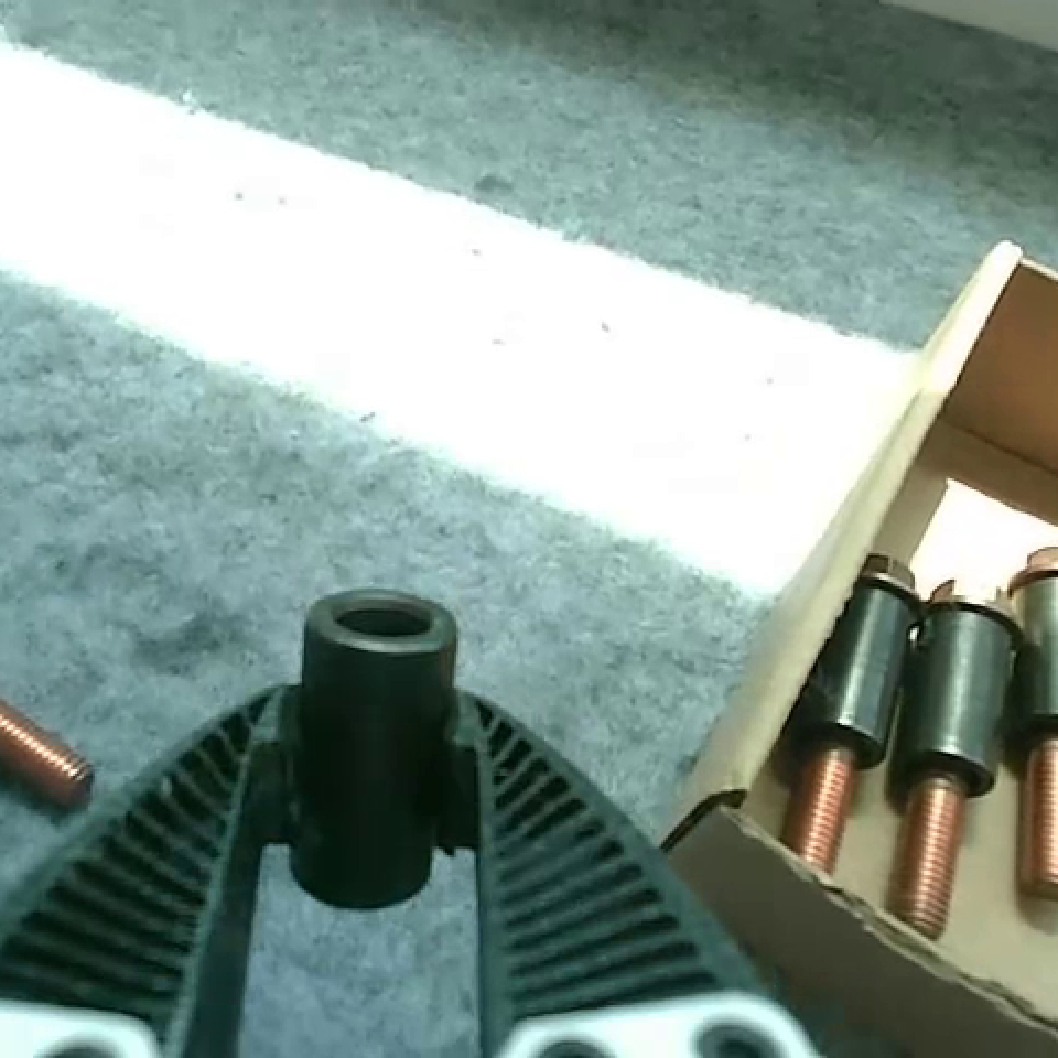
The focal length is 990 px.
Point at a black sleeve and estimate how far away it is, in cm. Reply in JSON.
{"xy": [380, 739], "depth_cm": 11.7}
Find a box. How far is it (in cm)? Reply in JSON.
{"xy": [1003, 355], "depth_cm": 23.5}
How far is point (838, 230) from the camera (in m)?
0.298
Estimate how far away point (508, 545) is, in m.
0.227
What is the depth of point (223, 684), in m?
0.203
